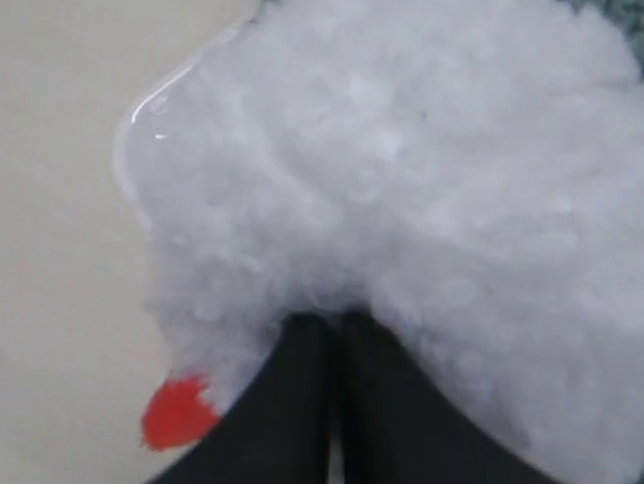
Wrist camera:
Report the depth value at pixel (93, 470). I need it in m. 0.293 metres
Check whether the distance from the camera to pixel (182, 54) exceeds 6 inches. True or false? true
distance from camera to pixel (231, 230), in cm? 13.2 centimetres
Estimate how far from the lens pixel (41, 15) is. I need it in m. 0.347 metres
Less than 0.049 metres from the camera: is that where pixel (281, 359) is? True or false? false
